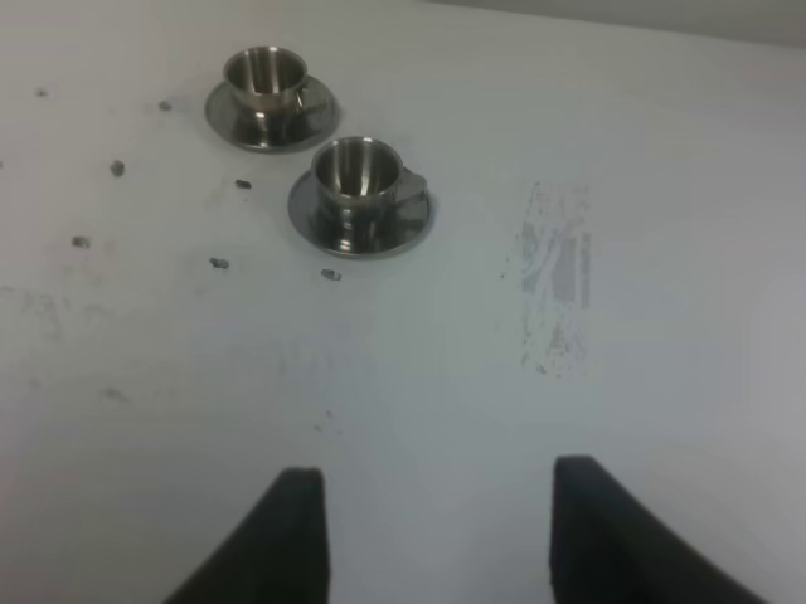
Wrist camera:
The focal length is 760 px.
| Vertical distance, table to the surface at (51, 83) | 0 mm |
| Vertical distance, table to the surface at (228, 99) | 15 mm |
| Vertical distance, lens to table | 356 mm |
